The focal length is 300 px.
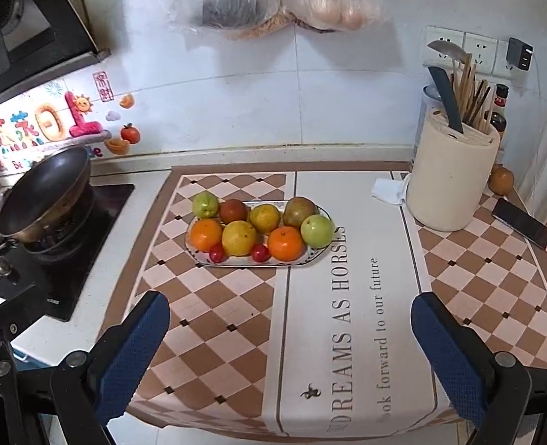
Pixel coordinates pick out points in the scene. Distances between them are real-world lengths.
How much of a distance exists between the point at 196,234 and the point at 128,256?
0.182m

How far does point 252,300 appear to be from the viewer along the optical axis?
0.501 metres

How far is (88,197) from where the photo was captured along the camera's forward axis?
63.1cm

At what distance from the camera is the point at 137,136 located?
2.395 ft

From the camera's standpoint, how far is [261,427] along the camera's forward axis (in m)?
0.409

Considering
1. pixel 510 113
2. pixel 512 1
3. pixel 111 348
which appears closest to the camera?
pixel 111 348

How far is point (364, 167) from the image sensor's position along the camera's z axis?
2.298 feet

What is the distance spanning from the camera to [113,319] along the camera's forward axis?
0.491 meters

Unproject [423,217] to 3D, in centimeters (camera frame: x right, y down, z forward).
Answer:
(29.4, -0.7, 55.1)

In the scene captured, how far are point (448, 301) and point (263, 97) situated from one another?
55.1cm

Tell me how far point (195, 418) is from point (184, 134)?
0.627 m

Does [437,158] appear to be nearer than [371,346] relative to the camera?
No

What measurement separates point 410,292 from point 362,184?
28.3 cm

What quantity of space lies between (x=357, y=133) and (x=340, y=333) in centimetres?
45.7

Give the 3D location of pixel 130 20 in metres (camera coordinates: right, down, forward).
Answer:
(-0.316, -0.425, 0.496)

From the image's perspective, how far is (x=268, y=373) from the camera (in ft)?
1.349

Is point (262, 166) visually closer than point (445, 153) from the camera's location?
No

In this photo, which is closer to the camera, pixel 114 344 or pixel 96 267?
pixel 114 344

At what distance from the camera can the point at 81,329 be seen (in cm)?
47.9

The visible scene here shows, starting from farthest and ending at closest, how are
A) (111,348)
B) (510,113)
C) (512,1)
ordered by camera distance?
(510,113), (512,1), (111,348)

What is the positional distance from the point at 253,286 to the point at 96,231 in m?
0.422

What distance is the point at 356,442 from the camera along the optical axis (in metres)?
0.890

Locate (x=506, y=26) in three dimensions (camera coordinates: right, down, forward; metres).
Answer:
(0.492, -0.414, 0.403)
